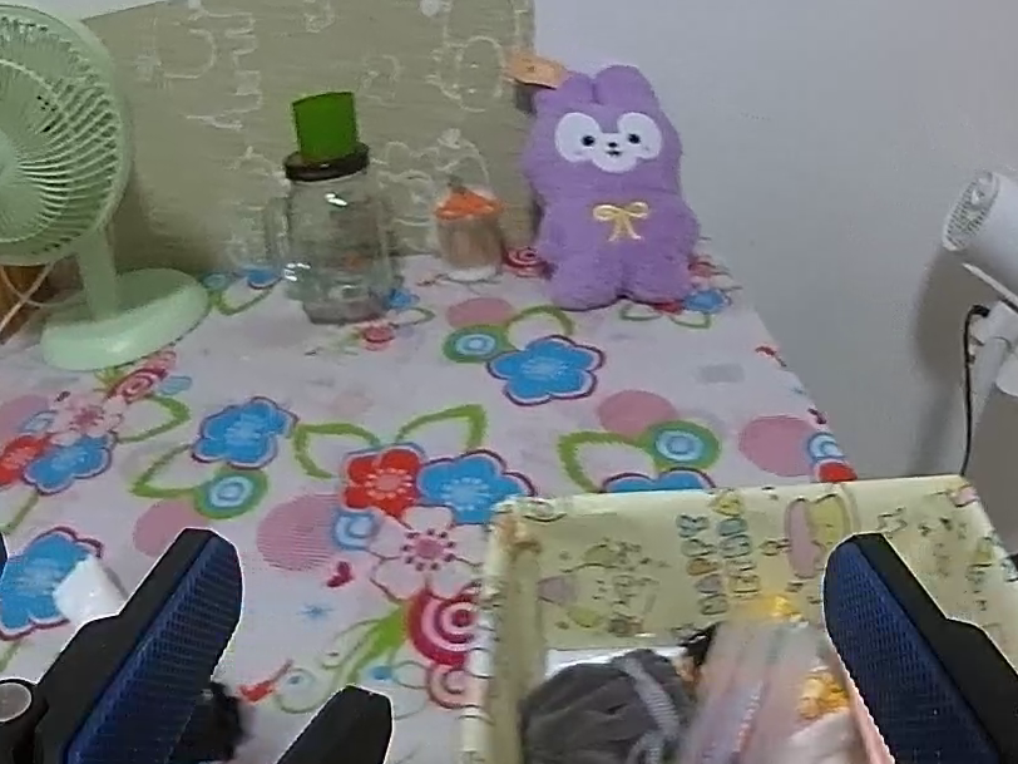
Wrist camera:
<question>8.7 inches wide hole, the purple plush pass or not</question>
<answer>yes</answer>
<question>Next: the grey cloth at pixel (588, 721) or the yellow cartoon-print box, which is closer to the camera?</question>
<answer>the grey cloth</answer>
